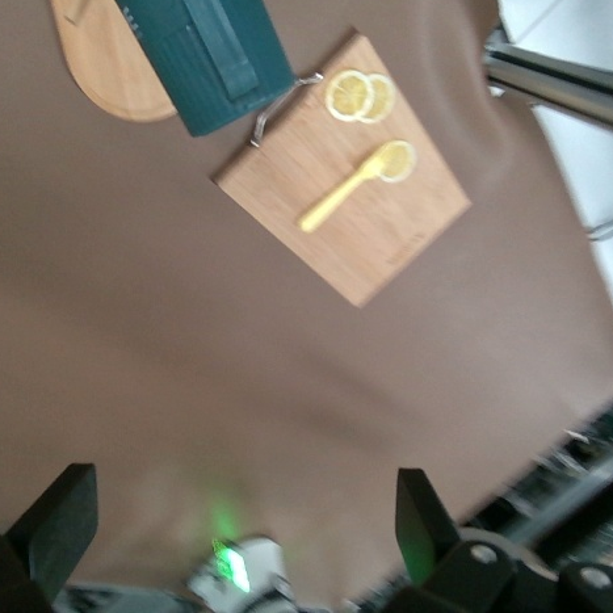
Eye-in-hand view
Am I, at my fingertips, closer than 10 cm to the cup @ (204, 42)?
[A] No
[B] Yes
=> [A] No
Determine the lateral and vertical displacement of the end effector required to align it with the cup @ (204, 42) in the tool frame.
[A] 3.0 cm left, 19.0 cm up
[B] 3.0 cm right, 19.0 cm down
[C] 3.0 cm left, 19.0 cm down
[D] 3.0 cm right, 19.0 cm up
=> [A] 3.0 cm left, 19.0 cm up
